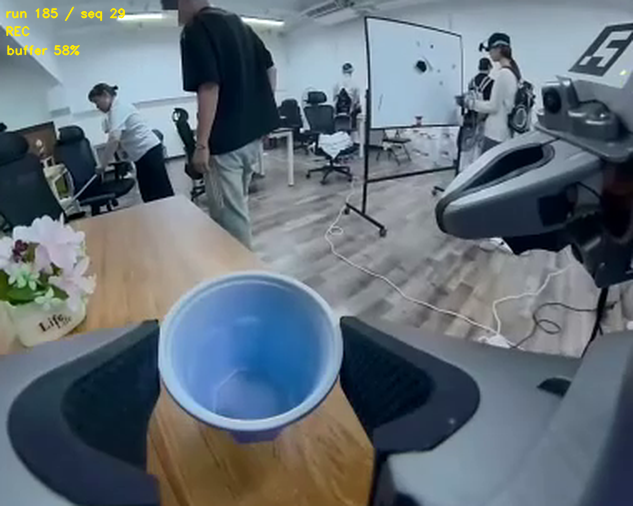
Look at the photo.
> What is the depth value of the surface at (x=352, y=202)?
2.83 m
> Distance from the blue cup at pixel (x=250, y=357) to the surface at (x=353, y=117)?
4.14 m
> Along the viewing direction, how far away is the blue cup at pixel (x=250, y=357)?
0.11 m
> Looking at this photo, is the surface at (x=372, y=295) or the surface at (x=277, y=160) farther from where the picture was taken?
the surface at (x=277, y=160)
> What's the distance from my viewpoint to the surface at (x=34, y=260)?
0.20 m
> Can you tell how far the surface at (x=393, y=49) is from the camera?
1.69 m
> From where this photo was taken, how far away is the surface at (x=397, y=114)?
1.99 m
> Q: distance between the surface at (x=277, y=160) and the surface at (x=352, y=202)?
2.54 m
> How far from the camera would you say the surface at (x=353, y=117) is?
3.61 m
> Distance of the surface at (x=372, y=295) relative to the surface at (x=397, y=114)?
1.52 m
